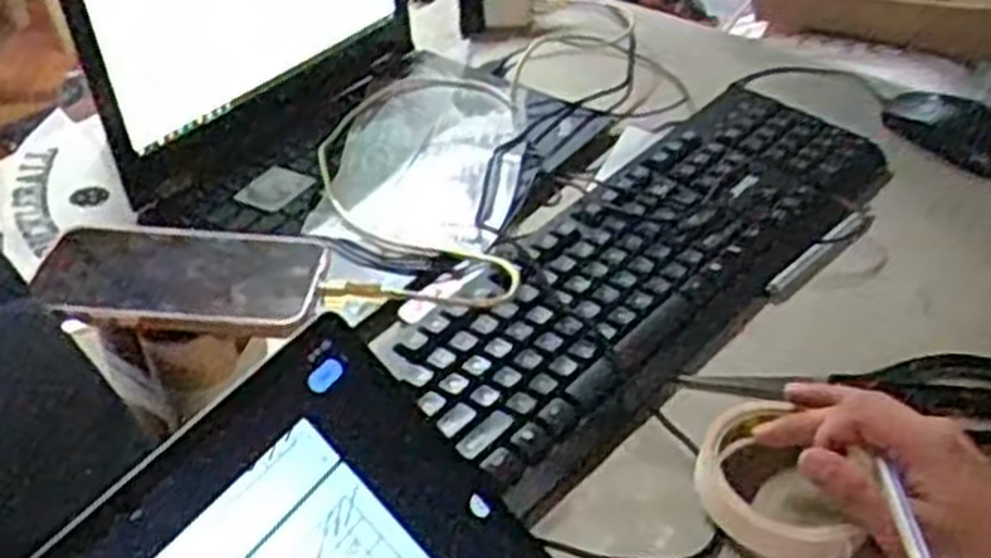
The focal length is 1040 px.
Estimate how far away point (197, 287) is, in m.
0.525
